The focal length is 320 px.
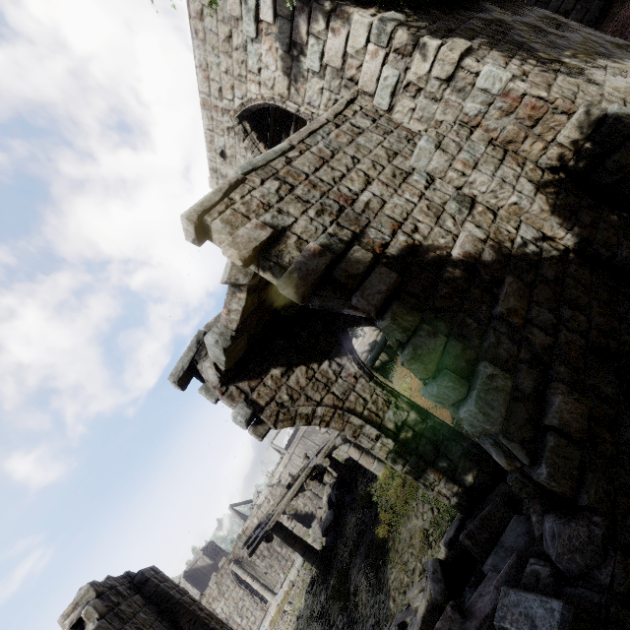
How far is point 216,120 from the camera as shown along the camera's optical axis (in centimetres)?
911

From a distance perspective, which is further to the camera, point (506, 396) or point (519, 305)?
point (519, 305)

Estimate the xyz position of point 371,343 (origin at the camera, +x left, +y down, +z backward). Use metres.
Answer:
(-4.09, 2.02, -22.73)

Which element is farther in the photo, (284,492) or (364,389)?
(284,492)

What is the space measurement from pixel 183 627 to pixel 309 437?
34.2 metres

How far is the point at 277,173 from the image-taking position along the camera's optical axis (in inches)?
193

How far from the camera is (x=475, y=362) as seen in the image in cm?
369

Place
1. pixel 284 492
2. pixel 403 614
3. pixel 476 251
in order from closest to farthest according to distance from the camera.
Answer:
pixel 476 251, pixel 403 614, pixel 284 492

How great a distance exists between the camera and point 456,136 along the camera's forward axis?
18.7 feet

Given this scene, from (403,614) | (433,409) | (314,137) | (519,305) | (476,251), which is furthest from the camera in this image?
(433,409)

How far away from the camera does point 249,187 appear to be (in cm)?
464

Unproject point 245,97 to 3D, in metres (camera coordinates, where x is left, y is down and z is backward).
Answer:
(1.78, -5.57, -8.08)

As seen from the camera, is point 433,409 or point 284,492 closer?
point 433,409

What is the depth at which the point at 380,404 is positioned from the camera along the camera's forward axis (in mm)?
6594

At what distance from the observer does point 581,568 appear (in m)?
2.85

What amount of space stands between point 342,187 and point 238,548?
30221 millimetres

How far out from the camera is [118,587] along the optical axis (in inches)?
321

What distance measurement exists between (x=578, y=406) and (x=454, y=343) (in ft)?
4.65

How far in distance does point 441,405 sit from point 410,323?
3.42 feet

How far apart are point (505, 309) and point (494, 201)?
2.30 metres

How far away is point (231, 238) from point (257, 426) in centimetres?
387

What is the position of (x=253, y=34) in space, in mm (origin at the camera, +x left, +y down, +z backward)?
(1334, -6071, -6828)

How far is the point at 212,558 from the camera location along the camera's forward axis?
3612 centimetres
